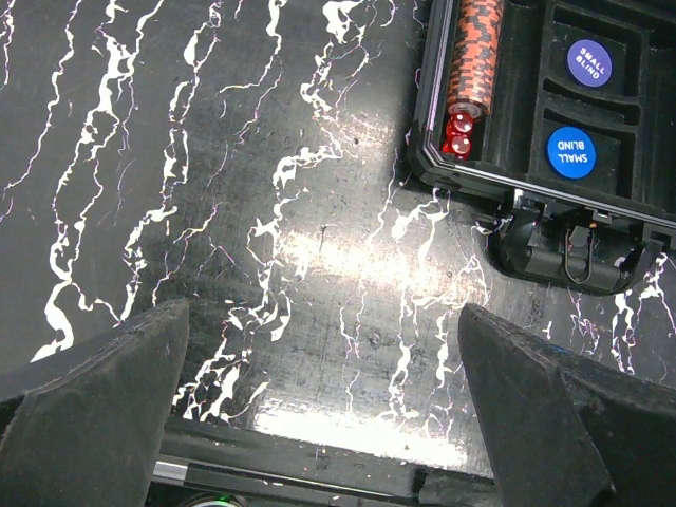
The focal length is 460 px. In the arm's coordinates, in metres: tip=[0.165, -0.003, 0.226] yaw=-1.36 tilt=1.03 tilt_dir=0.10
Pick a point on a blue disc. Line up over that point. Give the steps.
Blue disc: at (568, 148)
Where the gripper would land: (273, 319)
Error right in the image ≈ 0.262 m
Error up in the image ≈ 0.155 m
Image right, in the arm's axes = (cos(yaw), sin(yaw)) = (cos(-1.36), sin(-1.36)) = (0.209, -0.978)
Image up, in the arm's axes = (-sin(yaw), cos(yaw)) = (0.978, 0.209)
Move = error right * image right + error up * image up = 0.262 * (0.209, -0.978) + 0.155 * (0.978, 0.209) = (0.206, -0.224) m
Target = tip + move = (0.165, -0.003) + (0.206, -0.224) = (0.371, -0.227) m
Length of the move = sqrt(0.206^2 + (-0.224)^2) = 0.304 m
Lined up before moving (within 0.02 m)? 0.304 >= 0.02, so no
